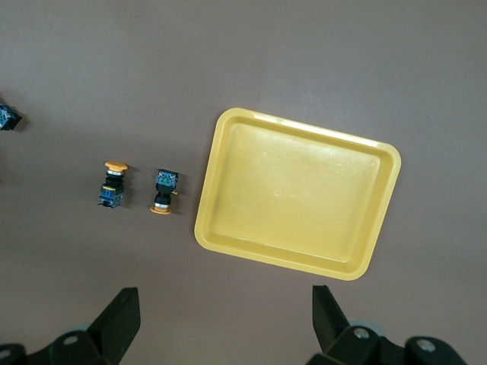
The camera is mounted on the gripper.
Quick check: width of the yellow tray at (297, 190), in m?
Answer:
Probably around 0.332 metres.
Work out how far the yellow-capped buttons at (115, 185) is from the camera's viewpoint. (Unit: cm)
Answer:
That's 53.4 centimetres.
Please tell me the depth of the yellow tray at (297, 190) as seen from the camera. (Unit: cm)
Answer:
It's roughly 55.5 centimetres from the lens.
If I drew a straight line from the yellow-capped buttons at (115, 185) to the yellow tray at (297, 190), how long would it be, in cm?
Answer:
33.5 centimetres
